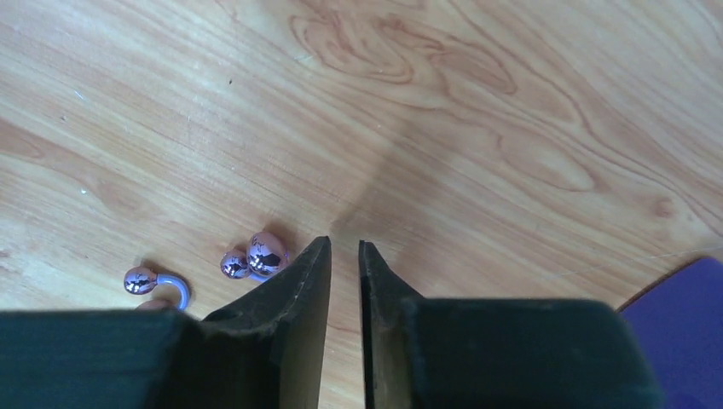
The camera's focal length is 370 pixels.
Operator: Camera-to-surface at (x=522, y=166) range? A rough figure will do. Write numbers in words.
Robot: fourteen centimetres
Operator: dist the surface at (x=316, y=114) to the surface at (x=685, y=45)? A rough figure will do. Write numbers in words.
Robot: thirteen centimetres
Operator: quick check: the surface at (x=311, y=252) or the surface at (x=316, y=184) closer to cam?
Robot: the surface at (x=311, y=252)
